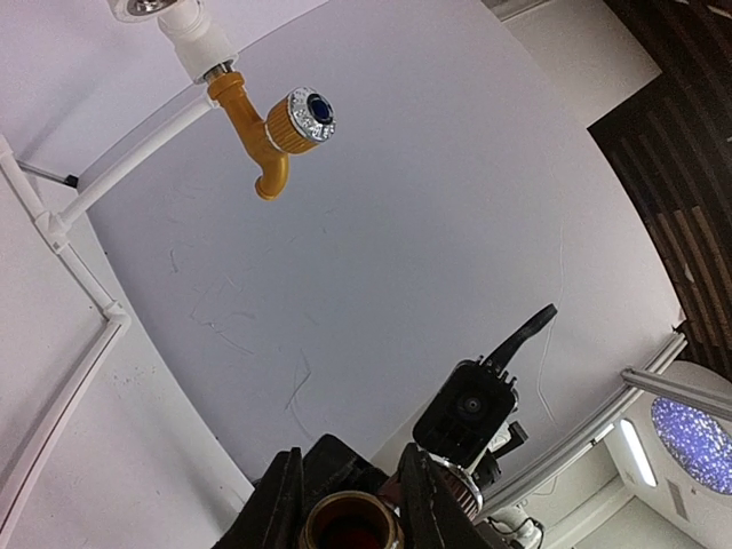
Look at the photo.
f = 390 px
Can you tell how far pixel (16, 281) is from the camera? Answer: 0.387 metres
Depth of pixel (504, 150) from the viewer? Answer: 0.699 metres
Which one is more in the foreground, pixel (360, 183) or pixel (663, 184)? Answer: pixel (360, 183)
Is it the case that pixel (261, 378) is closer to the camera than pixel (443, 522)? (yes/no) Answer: no
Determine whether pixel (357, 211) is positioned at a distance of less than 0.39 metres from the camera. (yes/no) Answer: no
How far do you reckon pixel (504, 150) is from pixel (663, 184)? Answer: 1.715 metres
